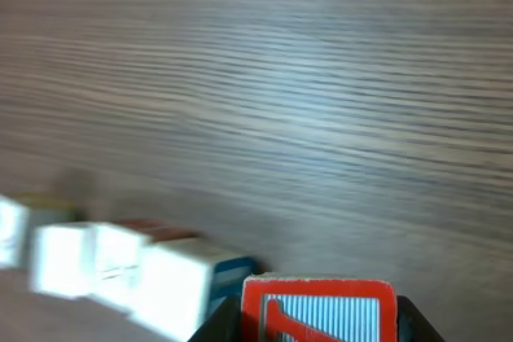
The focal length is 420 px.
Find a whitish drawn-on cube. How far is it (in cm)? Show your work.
Pixel: (11, 215)
Opposite edges: (20, 194), (20, 267)
Size in pixels = 267 − 194 = 73 px
True size ≈ 3.6 cm
Distance from the camera = focal length × true size ÷ size in pixels = 420 × 3.6 ÷ 73 = 20.7 cm
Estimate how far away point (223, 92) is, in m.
0.190
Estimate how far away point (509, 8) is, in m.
0.144
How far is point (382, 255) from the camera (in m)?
0.155
